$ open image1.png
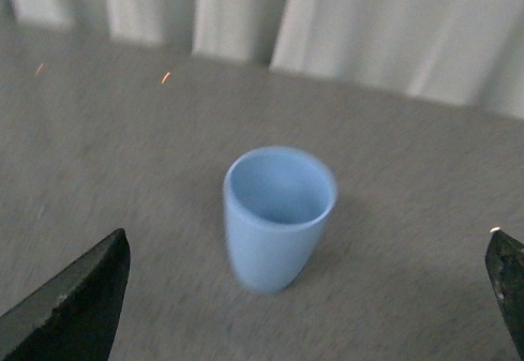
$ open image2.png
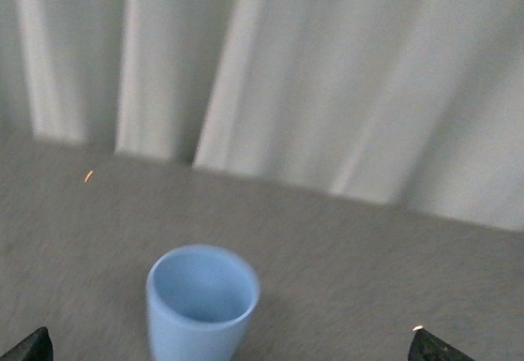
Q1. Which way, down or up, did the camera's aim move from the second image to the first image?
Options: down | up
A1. down

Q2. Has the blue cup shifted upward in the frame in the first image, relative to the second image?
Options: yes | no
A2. yes

